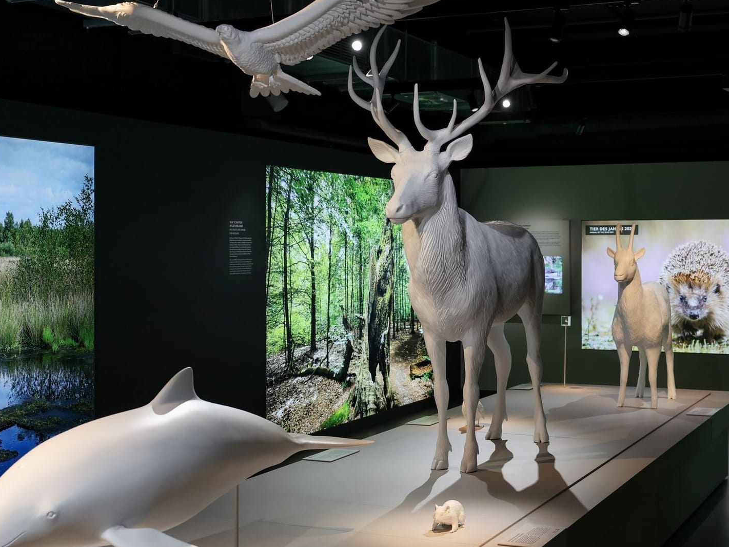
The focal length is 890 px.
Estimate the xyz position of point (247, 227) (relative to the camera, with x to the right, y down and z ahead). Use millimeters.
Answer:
(-898, -353, 6807)

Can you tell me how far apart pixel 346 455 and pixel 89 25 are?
2.93 meters

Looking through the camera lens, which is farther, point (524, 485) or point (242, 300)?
point (242, 300)

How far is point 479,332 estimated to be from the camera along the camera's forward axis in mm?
4153

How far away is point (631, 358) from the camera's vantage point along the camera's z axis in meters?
9.74

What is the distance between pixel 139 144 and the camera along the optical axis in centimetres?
579

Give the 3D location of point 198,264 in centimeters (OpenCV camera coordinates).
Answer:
(-117, -7, 627)

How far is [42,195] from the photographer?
5.05 m

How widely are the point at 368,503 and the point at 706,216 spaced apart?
22.6 ft

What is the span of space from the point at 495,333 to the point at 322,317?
283cm

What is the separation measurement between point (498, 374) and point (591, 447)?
0.65 meters

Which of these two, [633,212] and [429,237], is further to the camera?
[633,212]

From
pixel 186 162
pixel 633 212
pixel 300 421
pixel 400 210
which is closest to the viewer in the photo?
pixel 400 210

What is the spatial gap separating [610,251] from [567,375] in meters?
3.91

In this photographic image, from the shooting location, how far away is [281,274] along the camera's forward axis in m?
7.17

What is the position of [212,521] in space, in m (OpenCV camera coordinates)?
(-0.57, 0.93, 3.34)

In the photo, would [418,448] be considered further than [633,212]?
No

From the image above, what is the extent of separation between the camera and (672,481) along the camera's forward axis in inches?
201

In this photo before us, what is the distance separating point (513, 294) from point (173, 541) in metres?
2.96

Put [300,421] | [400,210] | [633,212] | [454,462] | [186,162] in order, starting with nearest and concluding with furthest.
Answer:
[400,210], [454,462], [186,162], [300,421], [633,212]

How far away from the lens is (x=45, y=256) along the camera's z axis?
5091 mm

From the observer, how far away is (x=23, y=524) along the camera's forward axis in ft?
6.24

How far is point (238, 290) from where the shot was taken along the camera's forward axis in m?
6.68
